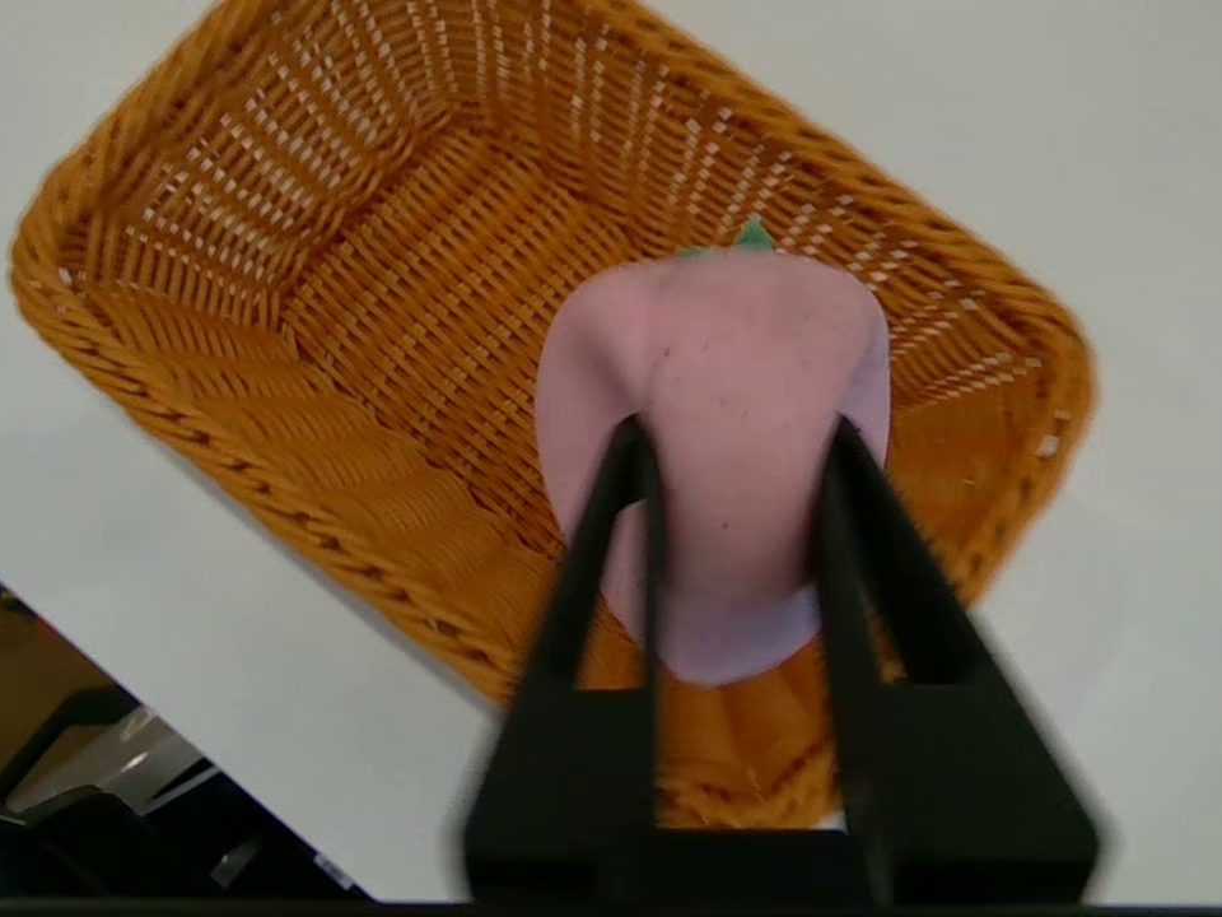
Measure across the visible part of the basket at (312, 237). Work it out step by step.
Real size ~ 21.4 cm
Edges: (355, 591), (746, 79)
Size in pixels = sqrt((746 - 355)**2 + (591 - 79)**2) = 644 px
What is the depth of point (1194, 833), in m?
0.327
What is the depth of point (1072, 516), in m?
0.356
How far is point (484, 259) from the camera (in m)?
0.366
